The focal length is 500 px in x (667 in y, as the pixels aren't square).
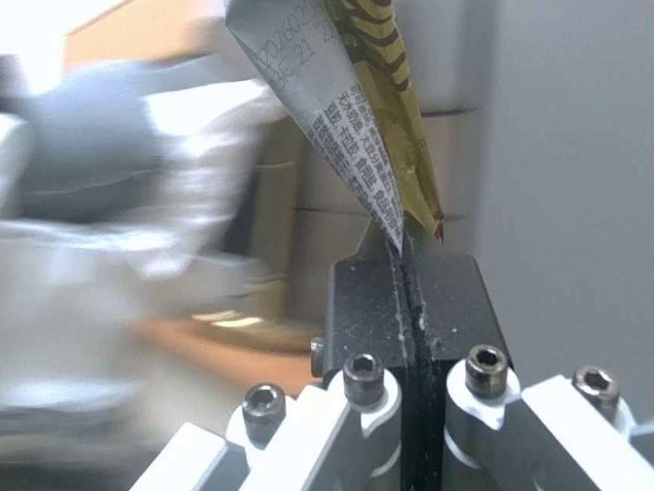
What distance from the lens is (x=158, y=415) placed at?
69.1 centimetres

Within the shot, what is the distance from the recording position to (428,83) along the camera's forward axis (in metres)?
0.759

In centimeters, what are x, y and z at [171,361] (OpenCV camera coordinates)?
(-20.6, 11.6, 68.2)

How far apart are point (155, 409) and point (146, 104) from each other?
403 millimetres

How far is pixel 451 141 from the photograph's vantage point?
0.734 metres

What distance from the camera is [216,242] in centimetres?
83.0

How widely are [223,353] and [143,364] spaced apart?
0.659ft

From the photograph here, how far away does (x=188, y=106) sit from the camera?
89.0cm

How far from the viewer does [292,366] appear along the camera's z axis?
0.584 m

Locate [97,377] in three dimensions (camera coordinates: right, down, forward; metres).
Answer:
(-0.314, 0.136, 0.703)

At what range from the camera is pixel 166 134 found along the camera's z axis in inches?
34.21

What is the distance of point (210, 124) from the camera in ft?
2.842

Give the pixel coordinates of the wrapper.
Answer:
[338,52]

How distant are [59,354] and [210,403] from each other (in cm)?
22.2

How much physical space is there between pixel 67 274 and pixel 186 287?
6.46 inches
